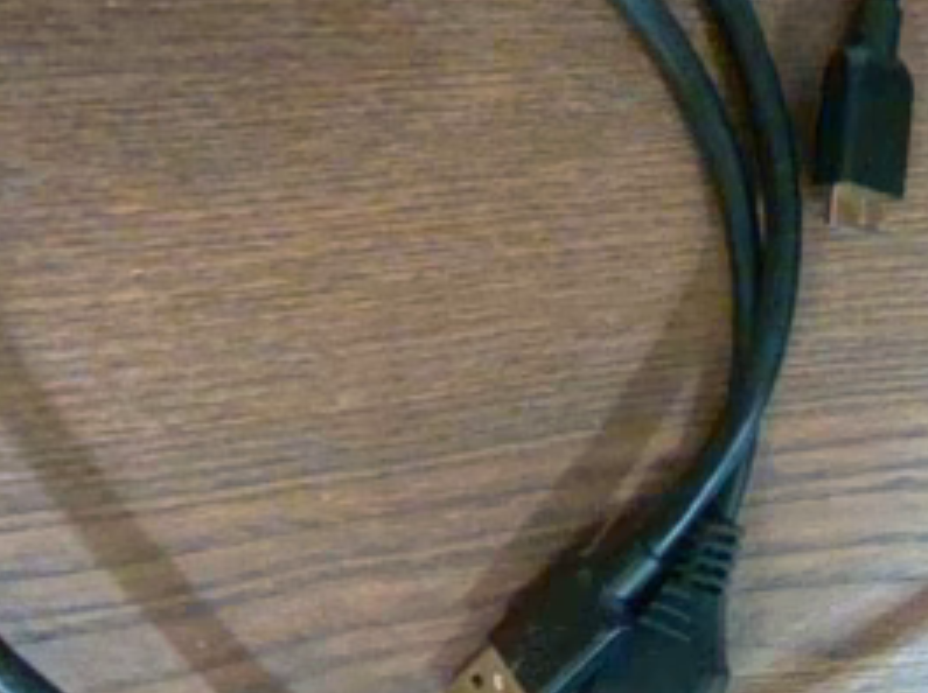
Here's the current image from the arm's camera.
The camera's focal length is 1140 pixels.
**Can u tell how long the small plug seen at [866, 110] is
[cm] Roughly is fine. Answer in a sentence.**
It comes to about 3 centimeters.

